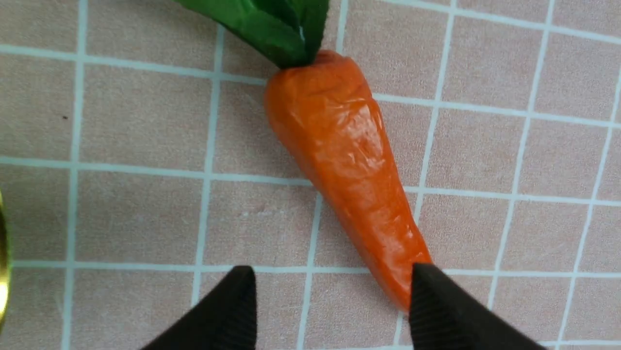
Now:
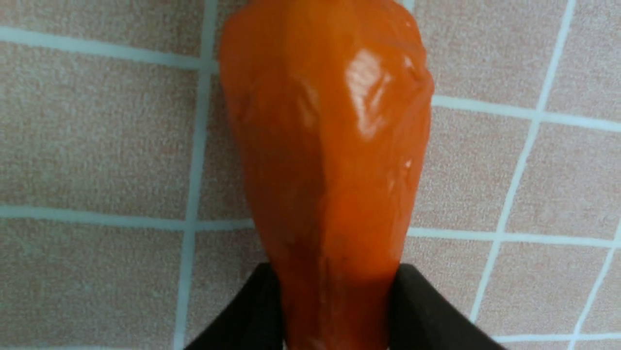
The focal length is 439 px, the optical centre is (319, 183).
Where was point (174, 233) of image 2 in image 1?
[197, 180]
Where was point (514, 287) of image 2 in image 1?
[439, 229]
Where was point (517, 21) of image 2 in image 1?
[412, 43]
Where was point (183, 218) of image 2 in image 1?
[203, 170]
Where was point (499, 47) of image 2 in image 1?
[402, 60]
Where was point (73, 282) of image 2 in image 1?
[135, 213]
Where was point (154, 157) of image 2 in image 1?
[186, 132]
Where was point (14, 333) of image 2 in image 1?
[96, 248]
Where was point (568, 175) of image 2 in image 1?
[467, 146]
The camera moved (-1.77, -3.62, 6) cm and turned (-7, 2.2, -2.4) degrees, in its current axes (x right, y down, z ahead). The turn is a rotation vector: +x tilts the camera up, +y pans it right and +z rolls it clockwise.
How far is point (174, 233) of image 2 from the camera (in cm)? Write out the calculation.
In image 1: (197, 180)
Lens distortion: small
With the camera's turn undone = (197, 180) rotated by (7, -2.2, 2.4) degrees = (179, 120)
Shift in y = 120 - 233 = -113 px
Pixels from centre = 120 - 183 = -63 px
Depth = (focal length * move down - pixels from centre * move ahead) / shift = (439 * (-3.62) - (-63) * 6) / (-113) = (-1589.18 - (-378)) / (-113) = -1211.18 / (-113) = 10.7 cm
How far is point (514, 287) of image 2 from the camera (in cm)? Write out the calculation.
In image 1: (439, 229)
Lens distortion: small
With the camera's turn undone = (439, 229) rotated by (7, -2.2, 2.4) degrees = (420, 180)
Shift in y = 180 - 287 = -107 px
Pixels from centre = 180 - 183 = -3 px
Depth = (focal length * move down - pixels from centre * move ahead) / shift = (439 * (-3.62) - (-3) * 6) / (-107) = (-1589.18 - (-18)) / (-107) = -1571.18 / (-107) = 14.7 cm
